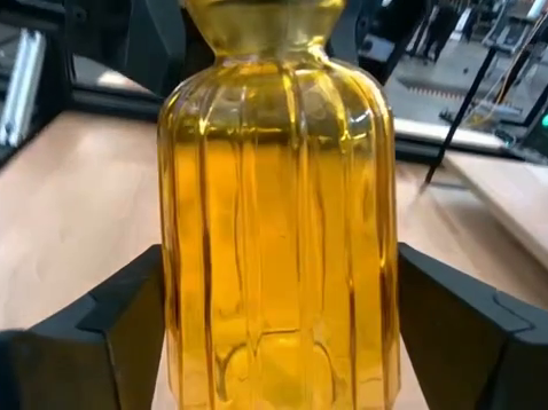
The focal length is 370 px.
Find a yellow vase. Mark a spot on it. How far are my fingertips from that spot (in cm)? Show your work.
Where the fingertips would meet: at (278, 268), depth ≈ 10.9 cm
Yellow vase: at (276, 135), depth ≈ 8.2 cm
Ahead = object depth − fingertip depth = 8.2 − 10.9 = -2.7 cm
Right of the fingertips ≈ -0.3 cm
Down from the fingertips ≈ -3.4 cm
Total distance = √(ahead² + right² + down²) = √((-2.7)² + (-0.3)² + (-3.4)²) = 4.4 cm
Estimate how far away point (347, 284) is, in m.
0.085
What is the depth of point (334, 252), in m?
0.084
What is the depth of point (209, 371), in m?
0.087
